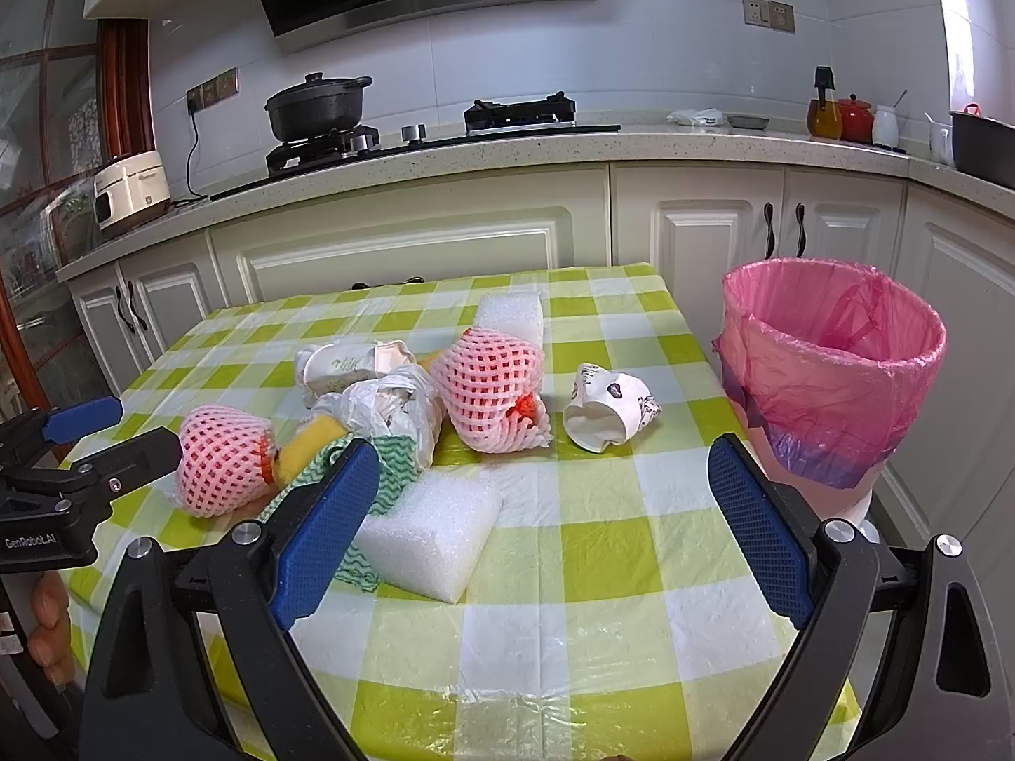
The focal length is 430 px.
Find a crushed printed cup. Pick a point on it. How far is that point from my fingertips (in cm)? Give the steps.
Where the fingertips would meet: pixel (549, 447), depth ≈ 12.9 cm
Crushed printed cup: pixel (609, 407), depth ≈ 28.5 cm
Forward = object depth - fingertip depth = 28.5 - 12.9 = 15.6 cm
Right of the fingertips ≈ 4.1 cm
Down from the fingertips ≈ 1.7 cm
Straight-line distance = √(forward² + right² + down²) = √(15.6² + 4.1² + 1.7²) = 16.2 cm
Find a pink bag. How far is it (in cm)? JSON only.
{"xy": [832, 382], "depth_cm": 26.6}
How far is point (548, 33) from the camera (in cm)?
96.1
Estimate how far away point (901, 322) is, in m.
0.355
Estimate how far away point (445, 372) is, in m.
0.303
